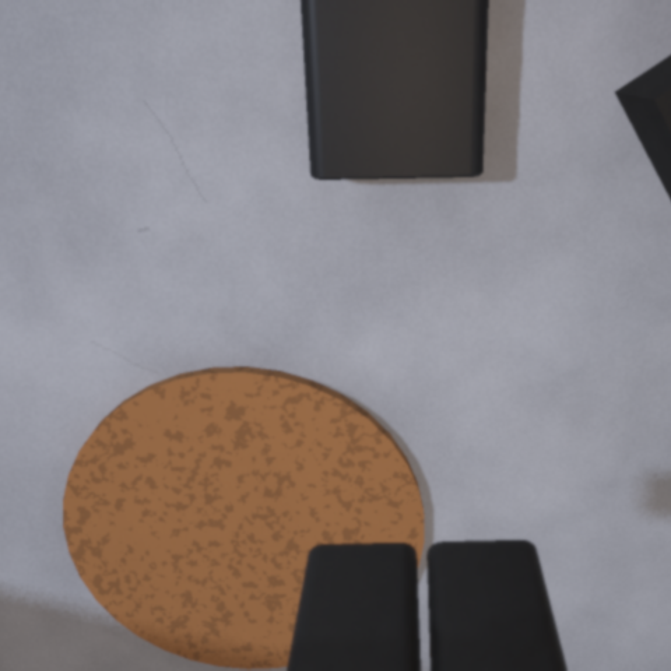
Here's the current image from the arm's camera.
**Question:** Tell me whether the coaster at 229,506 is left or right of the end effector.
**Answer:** Left

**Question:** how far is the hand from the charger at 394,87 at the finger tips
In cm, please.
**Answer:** ~10.8 cm

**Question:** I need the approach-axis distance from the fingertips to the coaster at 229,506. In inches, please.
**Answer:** ~3.9 in

